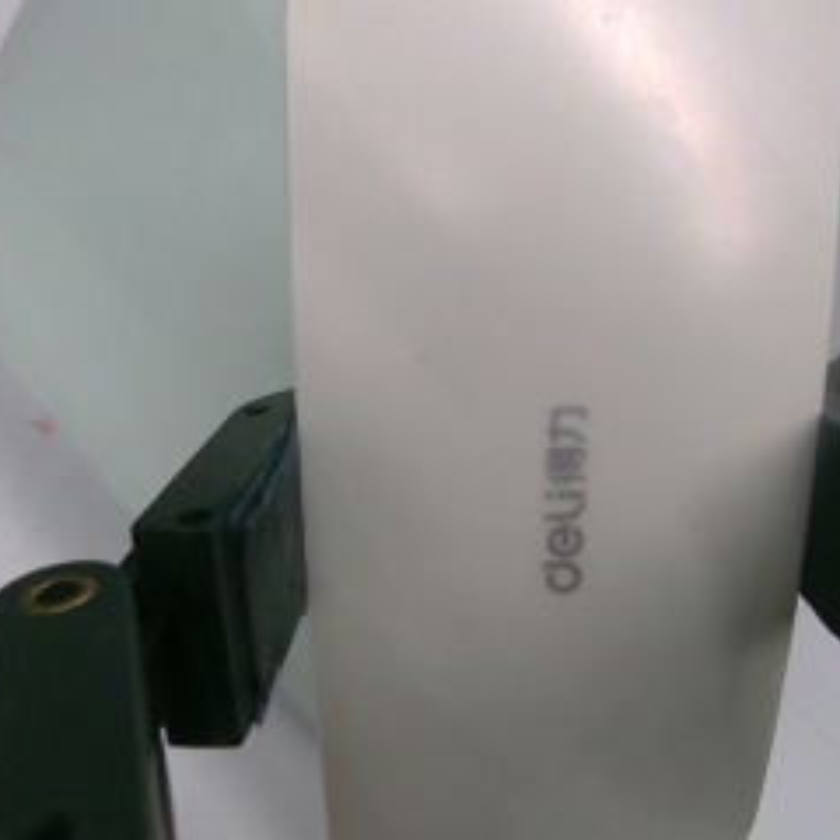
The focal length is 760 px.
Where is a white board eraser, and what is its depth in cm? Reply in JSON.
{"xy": [561, 159], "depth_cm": 8.2}
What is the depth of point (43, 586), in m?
0.07
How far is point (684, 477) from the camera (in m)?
0.09
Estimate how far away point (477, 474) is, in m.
0.09
